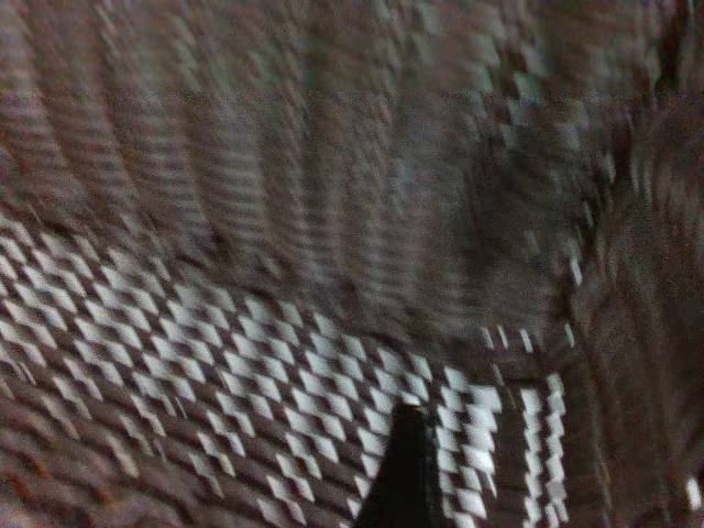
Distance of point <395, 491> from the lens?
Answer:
95 mm
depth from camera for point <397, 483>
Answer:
97 mm
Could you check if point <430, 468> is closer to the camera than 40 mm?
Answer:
No
